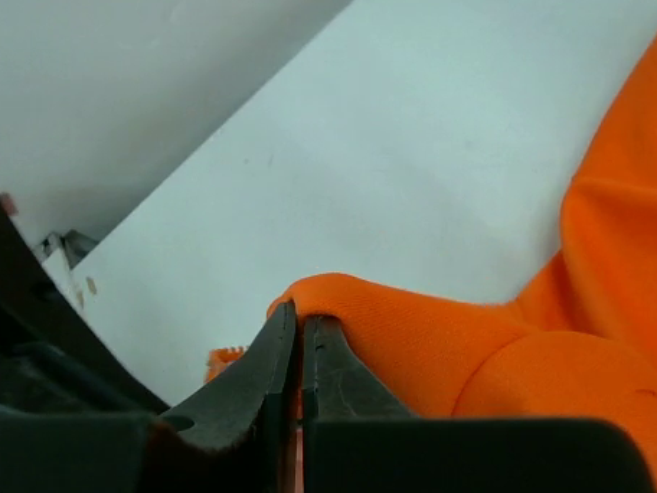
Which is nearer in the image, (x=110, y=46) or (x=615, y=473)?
(x=615, y=473)

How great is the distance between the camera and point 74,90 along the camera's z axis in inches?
22.83

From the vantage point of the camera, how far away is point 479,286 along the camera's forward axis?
402mm

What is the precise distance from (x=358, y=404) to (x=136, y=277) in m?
0.541

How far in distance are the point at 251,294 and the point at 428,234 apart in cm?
16.4

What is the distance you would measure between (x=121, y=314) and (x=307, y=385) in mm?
524

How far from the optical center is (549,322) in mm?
344

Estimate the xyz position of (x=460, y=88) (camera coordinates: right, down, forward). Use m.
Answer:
(0.112, -0.134, 0.483)

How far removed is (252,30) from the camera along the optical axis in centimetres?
62.8

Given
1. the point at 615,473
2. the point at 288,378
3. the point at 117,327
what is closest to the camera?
the point at 615,473

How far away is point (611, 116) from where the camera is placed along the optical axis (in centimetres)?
36.5

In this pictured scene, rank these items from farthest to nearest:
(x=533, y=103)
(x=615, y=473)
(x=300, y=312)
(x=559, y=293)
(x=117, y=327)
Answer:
(x=117, y=327) → (x=533, y=103) → (x=559, y=293) → (x=300, y=312) → (x=615, y=473)

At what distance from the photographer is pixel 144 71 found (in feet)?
1.972

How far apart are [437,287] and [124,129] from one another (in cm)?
41.1

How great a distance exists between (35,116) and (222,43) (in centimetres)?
21.0

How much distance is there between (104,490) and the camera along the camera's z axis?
0.102 ft

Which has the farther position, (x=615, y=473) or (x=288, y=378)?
(x=288, y=378)

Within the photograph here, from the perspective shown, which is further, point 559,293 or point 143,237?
point 143,237

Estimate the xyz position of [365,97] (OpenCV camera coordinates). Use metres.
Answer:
(0.034, -0.140, 0.532)

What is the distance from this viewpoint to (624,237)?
31.6 centimetres

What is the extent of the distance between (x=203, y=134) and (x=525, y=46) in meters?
0.384

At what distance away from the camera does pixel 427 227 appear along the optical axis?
44.2 cm

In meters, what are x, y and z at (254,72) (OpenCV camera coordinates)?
(-0.087, -0.203, 0.662)
